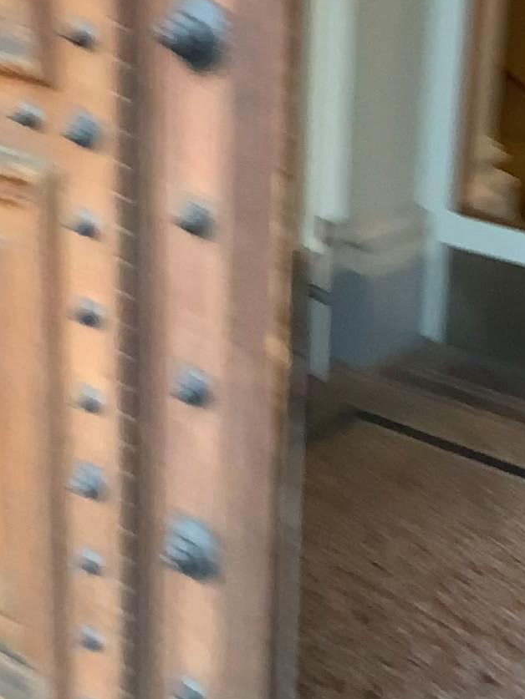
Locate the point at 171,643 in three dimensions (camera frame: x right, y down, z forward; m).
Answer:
(-0.10, 0.33, 1.55)

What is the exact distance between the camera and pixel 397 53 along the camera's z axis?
12.1 feet

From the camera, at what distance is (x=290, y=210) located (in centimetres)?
124

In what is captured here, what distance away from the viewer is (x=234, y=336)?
133 centimetres

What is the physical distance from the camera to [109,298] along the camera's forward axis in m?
1.44

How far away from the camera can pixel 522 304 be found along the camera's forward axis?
12.6 feet

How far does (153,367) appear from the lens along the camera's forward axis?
1.42 metres

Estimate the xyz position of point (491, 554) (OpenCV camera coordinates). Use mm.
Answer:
(503, 450, 2951)

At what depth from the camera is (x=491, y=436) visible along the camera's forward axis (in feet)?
11.5

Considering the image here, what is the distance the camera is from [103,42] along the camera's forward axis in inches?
52.7

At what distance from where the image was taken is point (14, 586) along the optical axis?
1.77 m

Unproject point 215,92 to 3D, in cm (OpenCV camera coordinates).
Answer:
(-5, -25, 127)
